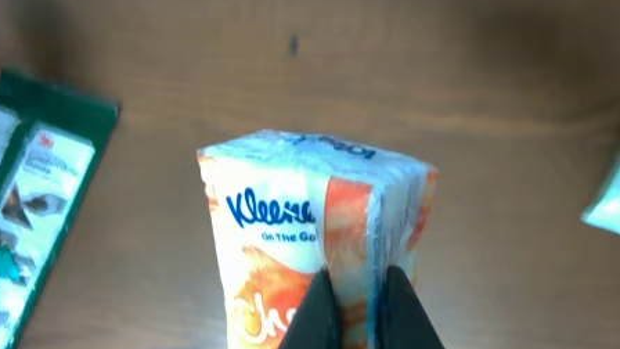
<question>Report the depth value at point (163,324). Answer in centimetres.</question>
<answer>40.8 cm.</answer>
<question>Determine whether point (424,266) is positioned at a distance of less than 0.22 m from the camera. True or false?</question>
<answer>False.</answer>
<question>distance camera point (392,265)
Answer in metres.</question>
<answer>0.094 m.</answer>
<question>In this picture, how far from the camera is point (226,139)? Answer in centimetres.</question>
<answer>41.3 cm.</answer>
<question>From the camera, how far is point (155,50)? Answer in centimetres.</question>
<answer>43.8 cm.</answer>
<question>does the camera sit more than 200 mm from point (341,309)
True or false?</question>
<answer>False.</answer>
